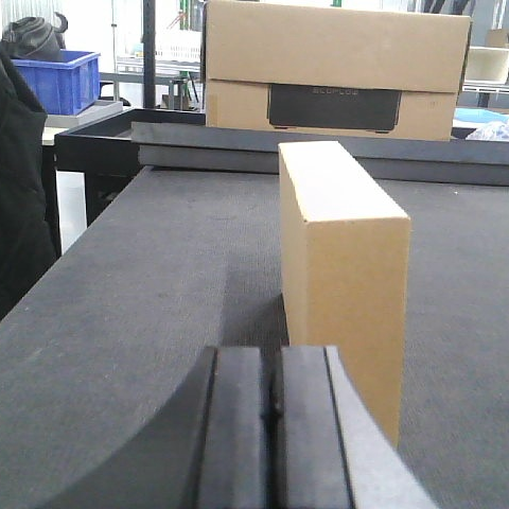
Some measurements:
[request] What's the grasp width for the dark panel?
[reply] 2.7 in wide.
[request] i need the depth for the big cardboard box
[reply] Looks like 35.1 in.
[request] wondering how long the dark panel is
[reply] 9.1 in end to end.
